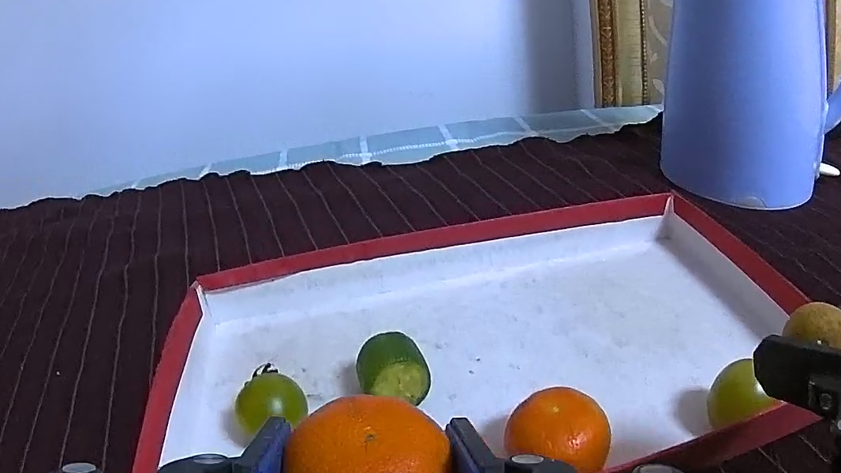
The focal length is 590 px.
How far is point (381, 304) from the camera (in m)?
0.356
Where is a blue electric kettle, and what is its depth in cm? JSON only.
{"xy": [749, 64], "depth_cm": 36.3}
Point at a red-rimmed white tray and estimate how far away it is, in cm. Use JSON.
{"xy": [531, 245], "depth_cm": 36.2}
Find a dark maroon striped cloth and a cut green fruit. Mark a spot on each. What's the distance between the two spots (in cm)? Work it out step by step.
Dark maroon striped cloth: at (18, 302), depth ≈ 43.6 cm
Cut green fruit: at (392, 368), depth ≈ 26.7 cm
Gap in the image plane ≈ 30.7 cm
Depth gap = 43.6 − 26.7 = 16.9 cm
Distance = √(gap in the image plane² + depth gap²) = √(30.7² + 16.9²) = 35.0 cm
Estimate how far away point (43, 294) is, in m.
0.439
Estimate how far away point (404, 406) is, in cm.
14.1
